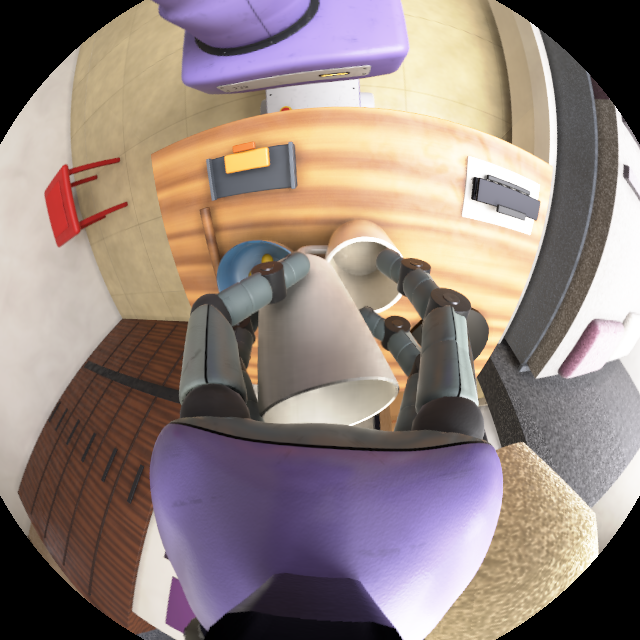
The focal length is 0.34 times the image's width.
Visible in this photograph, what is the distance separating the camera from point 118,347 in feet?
4.225

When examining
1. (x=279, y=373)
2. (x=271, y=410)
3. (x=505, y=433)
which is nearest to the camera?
(x=279, y=373)

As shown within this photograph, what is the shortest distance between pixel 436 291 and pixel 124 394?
1626mm

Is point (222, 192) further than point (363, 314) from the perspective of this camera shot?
Yes

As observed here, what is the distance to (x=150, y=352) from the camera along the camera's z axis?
4.109ft

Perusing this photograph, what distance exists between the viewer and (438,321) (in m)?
0.066

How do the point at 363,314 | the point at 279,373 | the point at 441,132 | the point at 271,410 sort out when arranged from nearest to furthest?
the point at 279,373
the point at 271,410
the point at 363,314
the point at 441,132

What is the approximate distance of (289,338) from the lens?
93mm

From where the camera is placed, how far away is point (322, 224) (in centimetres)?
27.7

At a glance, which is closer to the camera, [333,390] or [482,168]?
[333,390]

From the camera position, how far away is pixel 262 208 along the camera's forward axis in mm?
268

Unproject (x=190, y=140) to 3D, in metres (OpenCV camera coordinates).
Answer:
(-0.185, -0.256, 0.200)

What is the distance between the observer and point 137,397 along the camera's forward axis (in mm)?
945

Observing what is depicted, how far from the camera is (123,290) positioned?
140.2cm

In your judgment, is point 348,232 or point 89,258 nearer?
point 348,232

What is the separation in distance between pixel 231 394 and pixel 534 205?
16.10 inches

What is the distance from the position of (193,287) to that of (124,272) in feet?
5.579

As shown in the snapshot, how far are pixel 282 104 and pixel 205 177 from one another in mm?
616

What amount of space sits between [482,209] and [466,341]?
0.293m

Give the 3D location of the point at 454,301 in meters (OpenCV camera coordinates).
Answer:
(0.051, -0.007, 0.072)

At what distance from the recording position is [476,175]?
0.196 metres

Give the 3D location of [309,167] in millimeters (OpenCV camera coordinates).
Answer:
(-13, -191, 230)

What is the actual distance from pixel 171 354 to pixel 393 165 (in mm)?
1560
